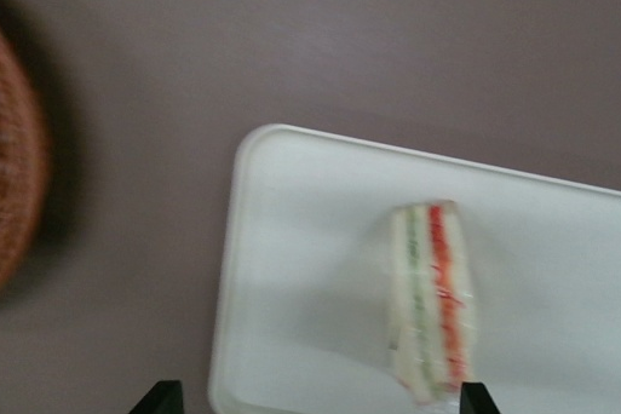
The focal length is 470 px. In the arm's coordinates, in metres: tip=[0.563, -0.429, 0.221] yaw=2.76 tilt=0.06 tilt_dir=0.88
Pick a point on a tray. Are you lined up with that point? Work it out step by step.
Tray: at (332, 233)
Where the gripper would land: (348, 241)
Gap right in the image: about -0.012 m
Gap up in the image: about 0.007 m
Image right, in the arm's axes = (cos(yaw), sin(yaw)) = (cos(2.76), sin(2.76)) = (-0.928, 0.372)
Image up, in the arm's axes = (-sin(yaw), cos(yaw)) = (-0.372, -0.928)
Move = gap right * image right + gap up * image up = -0.012 * (-0.928, 0.372) + 0.007 * (-0.372, -0.928) = (0.009, -0.011) m
Target = tip + move = (0.563, -0.429) + (0.009, -0.011) = (0.572, -0.440) m
Distance to move = sqrt(0.009^2 + (-0.011)^2) = 0.014 m
Lined up (within 0.02 m)? 0.014 < 0.02, so yes
